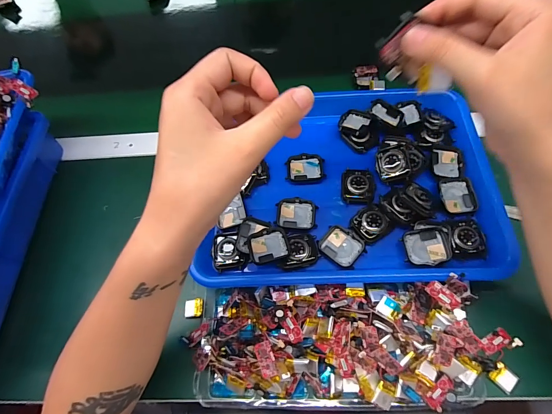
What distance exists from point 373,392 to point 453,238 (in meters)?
0.171

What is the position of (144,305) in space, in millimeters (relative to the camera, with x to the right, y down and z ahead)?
(-86, 64, 210)

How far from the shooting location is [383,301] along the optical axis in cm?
31.3

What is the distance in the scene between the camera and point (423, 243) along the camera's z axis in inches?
13.01

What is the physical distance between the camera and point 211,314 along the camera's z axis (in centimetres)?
33.5

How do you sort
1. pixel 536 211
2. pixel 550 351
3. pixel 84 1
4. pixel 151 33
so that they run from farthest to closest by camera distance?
1. pixel 151 33
2. pixel 84 1
3. pixel 550 351
4. pixel 536 211

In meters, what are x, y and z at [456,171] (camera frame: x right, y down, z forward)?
(0.211, -0.041, 0.374)

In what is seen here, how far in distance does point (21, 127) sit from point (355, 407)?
1.542ft

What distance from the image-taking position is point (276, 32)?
3.283ft

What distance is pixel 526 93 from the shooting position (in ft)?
0.614

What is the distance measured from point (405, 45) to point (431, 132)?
20.0cm

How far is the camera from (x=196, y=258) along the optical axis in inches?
13.13

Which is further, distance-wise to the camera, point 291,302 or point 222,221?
point 222,221

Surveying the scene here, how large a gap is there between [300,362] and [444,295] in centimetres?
14.6

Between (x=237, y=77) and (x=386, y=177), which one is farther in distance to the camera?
(x=386, y=177)

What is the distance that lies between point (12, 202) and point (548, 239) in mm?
507

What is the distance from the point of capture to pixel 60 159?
1.478 feet

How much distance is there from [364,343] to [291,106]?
0.729ft

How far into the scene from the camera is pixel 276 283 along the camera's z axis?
0.333 meters

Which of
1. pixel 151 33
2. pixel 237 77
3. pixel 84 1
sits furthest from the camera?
pixel 151 33

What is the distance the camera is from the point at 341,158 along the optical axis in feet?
1.281

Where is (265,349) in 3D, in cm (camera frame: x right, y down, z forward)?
(-1.0, 12.7, 28.4)

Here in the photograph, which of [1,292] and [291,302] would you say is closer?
[291,302]
